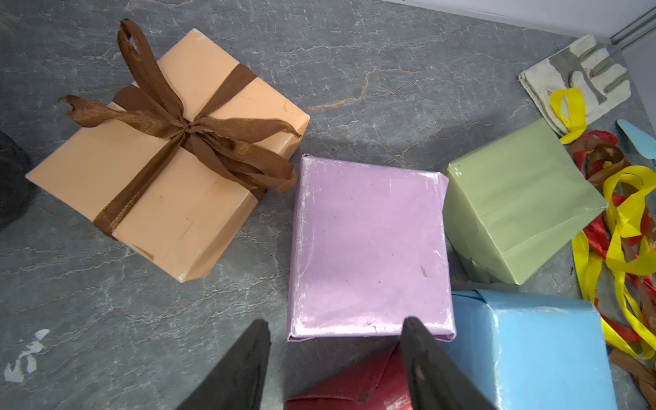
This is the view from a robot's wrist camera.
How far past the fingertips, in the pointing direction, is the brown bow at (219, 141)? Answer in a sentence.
The approach depth from the fingertips to the brown bow at (219, 141) is about 13.0cm.
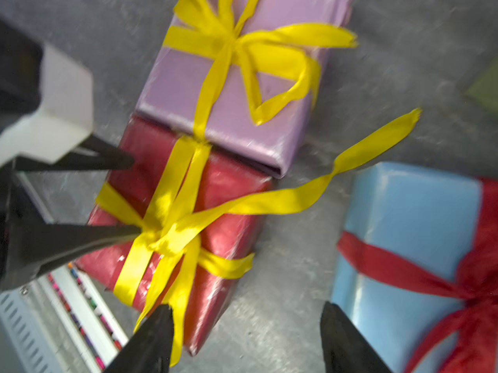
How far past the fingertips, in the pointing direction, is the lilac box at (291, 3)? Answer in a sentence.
The approach depth from the fingertips to the lilac box at (291, 3) is about 17.5cm.
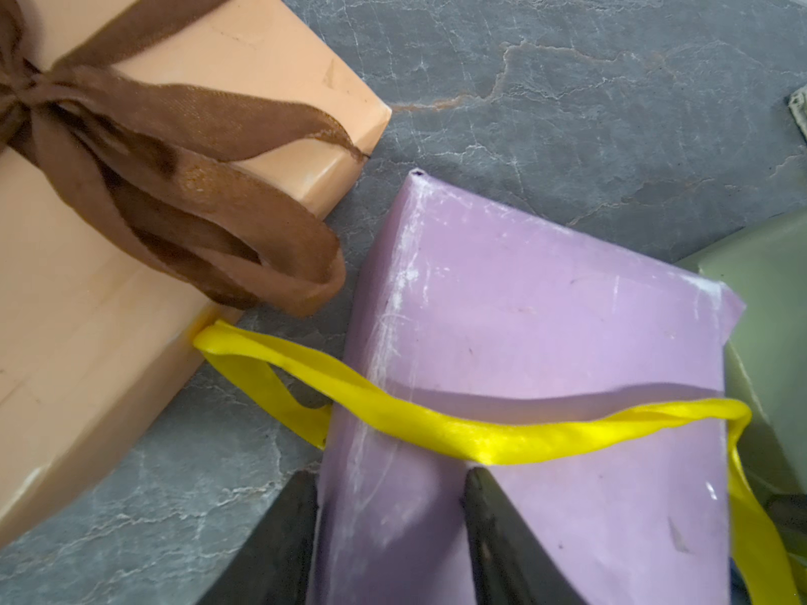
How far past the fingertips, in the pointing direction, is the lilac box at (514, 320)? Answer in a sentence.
The approach depth from the fingertips to the lilac box at (514, 320) is about 2.7cm.
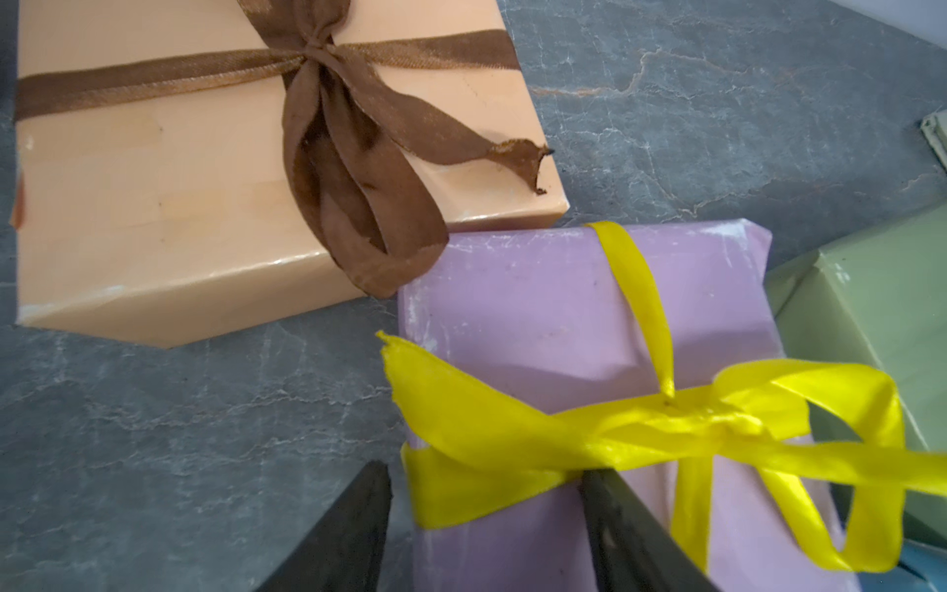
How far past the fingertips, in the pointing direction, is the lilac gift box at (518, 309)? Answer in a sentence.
The approach depth from the fingertips to the lilac gift box at (518, 309) is about 2.7cm.
